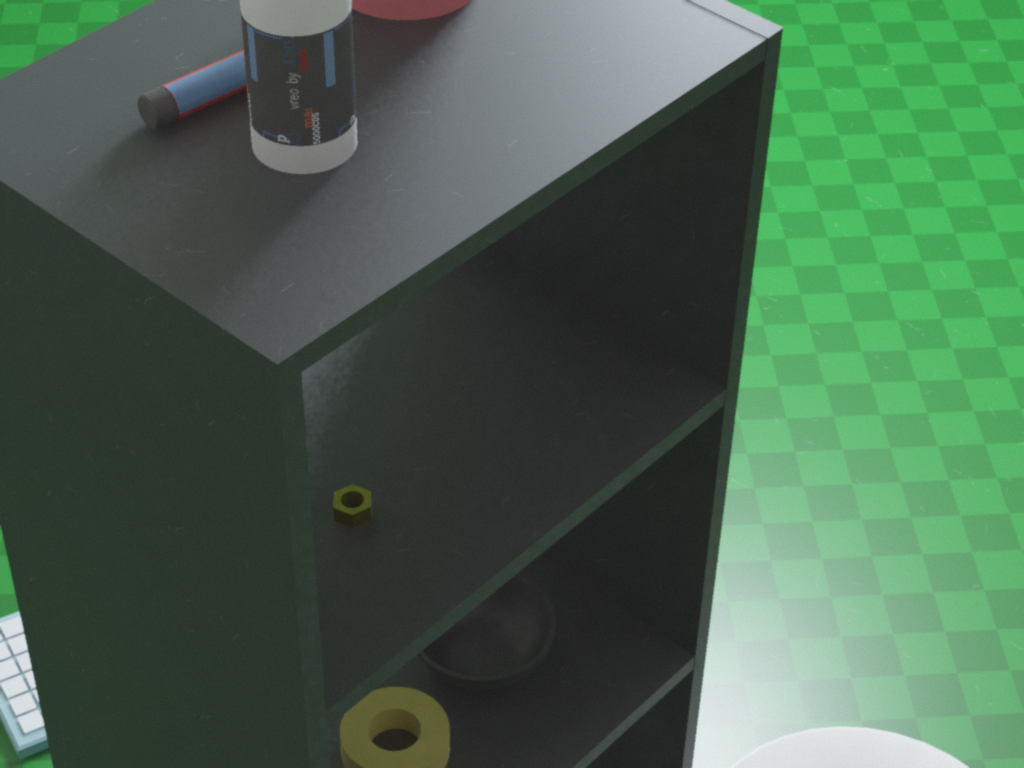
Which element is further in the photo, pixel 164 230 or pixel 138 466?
pixel 138 466

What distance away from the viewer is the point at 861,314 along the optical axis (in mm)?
1934

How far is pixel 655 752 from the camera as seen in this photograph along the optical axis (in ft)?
4.60

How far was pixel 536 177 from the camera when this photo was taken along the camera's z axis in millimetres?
915

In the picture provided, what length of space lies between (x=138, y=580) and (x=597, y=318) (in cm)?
32.1

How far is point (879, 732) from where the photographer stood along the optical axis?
5.072 feet

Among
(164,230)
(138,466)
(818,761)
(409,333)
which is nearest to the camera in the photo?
(164,230)

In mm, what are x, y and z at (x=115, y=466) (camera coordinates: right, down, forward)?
(-187, 39, 975)

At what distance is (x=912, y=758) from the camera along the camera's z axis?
1534 millimetres

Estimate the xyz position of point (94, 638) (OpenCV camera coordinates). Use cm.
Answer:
(-22.3, 13.6, 110.5)

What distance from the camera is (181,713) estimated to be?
107.4 centimetres

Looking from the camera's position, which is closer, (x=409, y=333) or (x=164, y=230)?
(x=164, y=230)

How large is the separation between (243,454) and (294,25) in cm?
18.2

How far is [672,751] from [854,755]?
0.21 metres

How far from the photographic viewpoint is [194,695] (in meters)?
1.05

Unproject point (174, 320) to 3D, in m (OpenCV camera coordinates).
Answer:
(-0.140, -0.026, 0.861)

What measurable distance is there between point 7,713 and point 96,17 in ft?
3.23

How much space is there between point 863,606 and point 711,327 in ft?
1.95

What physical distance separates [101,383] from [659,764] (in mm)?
605

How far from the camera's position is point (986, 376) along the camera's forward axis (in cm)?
187.3

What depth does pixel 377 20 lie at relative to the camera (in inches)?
39.63

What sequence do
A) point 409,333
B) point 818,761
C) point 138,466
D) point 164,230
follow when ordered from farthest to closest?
point 818,761, point 409,333, point 138,466, point 164,230
